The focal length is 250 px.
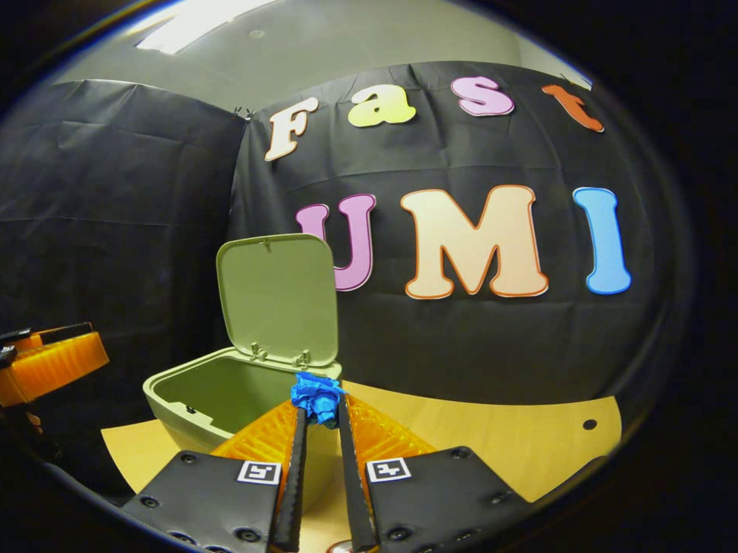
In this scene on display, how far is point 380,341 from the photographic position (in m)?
0.636

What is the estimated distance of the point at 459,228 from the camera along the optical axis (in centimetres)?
56.5

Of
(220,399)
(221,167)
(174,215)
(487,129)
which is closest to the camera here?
(220,399)

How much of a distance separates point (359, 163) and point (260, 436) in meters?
0.772

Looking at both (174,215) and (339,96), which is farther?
(339,96)

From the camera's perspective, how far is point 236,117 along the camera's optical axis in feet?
2.945

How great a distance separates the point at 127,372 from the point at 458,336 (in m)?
1.104

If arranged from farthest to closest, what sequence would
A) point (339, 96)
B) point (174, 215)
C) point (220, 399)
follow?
point (339, 96) → point (174, 215) → point (220, 399)

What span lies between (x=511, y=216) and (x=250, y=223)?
872 millimetres

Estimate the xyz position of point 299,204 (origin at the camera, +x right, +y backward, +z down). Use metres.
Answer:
(-0.221, -0.761, -0.271)

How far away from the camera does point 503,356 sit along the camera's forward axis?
1.677ft

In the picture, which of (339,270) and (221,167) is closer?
(339,270)

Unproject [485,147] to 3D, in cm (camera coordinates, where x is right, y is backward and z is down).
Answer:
(34.0, -54.0, -39.6)

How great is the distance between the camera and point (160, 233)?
2.020 ft

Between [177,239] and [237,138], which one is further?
[237,138]

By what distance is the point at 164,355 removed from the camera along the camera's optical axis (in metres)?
0.612

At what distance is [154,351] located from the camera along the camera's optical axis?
1.920 ft

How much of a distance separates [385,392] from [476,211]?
57.9 centimetres

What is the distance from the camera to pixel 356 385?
653 mm

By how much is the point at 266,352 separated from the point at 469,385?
0.499 metres

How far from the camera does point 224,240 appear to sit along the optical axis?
899mm

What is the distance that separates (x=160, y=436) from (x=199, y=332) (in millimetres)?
533

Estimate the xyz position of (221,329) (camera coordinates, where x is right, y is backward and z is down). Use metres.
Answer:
(-0.595, -0.857, 0.247)
